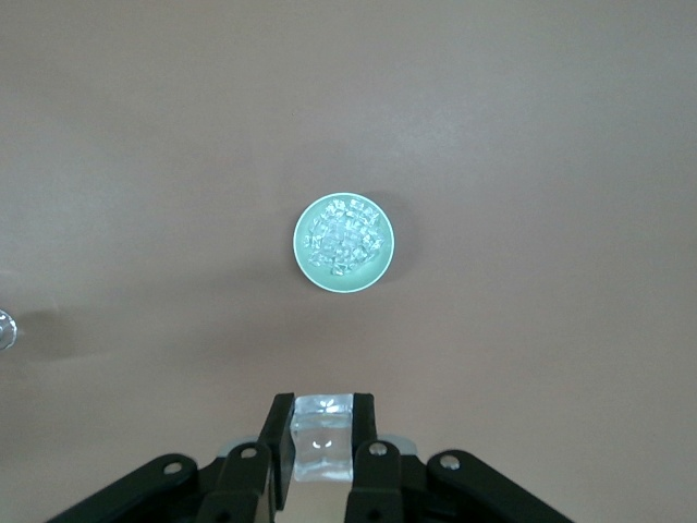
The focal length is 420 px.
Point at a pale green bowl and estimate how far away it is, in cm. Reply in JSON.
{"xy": [362, 278], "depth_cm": 59.3}
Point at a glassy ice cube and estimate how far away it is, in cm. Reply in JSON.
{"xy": [322, 418], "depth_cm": 14.1}
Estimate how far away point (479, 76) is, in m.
0.570
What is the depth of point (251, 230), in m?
0.618
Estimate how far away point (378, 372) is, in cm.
65.2
